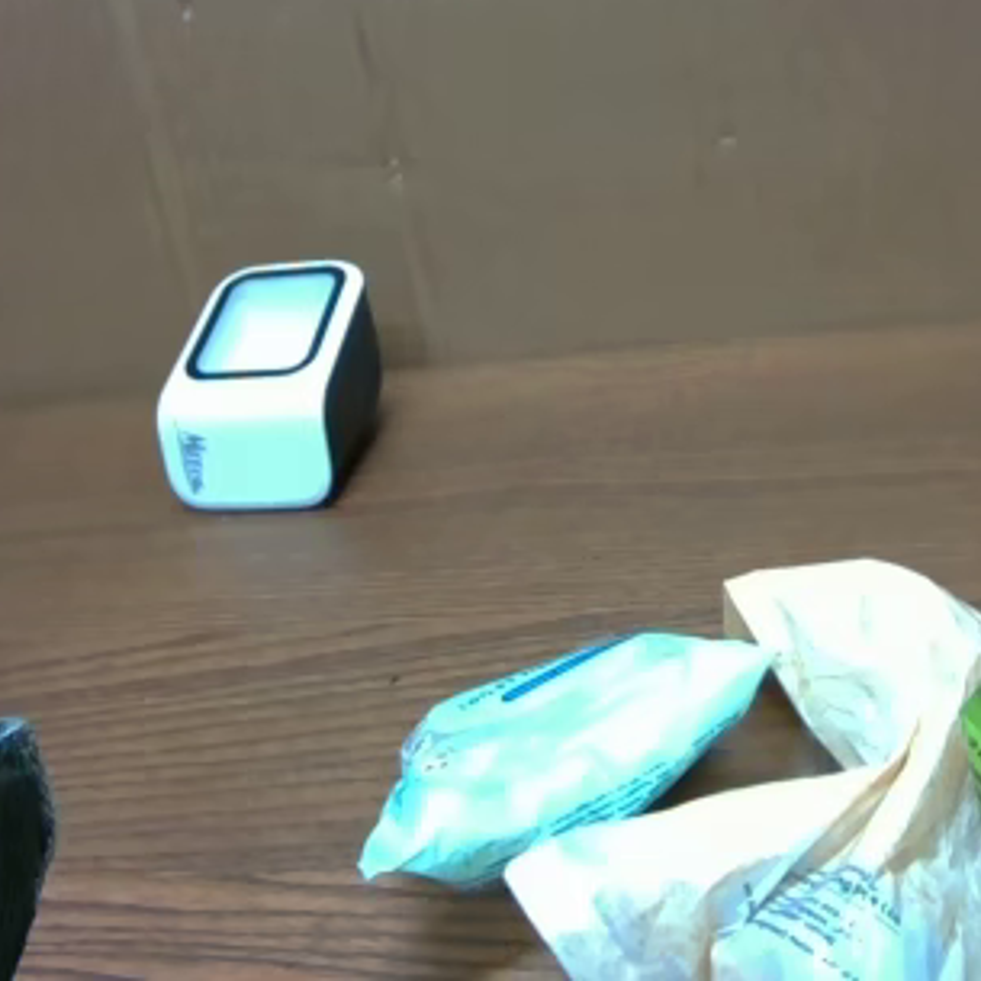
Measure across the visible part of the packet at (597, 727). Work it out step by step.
Actual size ≈ 12.1 cm
Endpoints: (368, 840), (759, 649)
Size in the image = sqrt((759 - 368)^2 + (840 - 649)^2) = 435 px
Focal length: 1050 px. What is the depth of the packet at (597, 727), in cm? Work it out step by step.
Depth = focal length * actual size / size in the image = 1050 * 12.1 / 435 = 29.2 cm
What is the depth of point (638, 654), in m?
0.311
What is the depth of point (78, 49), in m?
0.607
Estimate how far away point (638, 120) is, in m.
0.584
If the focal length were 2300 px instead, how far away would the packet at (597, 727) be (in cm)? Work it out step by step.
Depth = focal length * actual size / size in the image = 2300 * 12.1 / 435 = 64.0 cm
